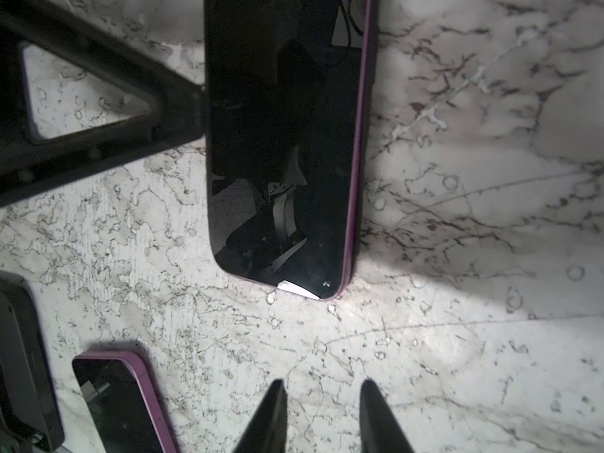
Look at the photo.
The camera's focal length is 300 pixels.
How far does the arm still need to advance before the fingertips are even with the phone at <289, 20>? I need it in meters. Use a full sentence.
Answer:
Along where the gripper points, the separation between its tips and the phone at <289, 20> is 0.075 m.
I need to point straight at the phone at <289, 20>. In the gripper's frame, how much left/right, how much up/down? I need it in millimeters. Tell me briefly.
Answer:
Move the gripper 11 mm left and 102 mm up.
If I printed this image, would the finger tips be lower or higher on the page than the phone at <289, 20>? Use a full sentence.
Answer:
In the image, the finger tips appear lower than the phone at <289, 20>.
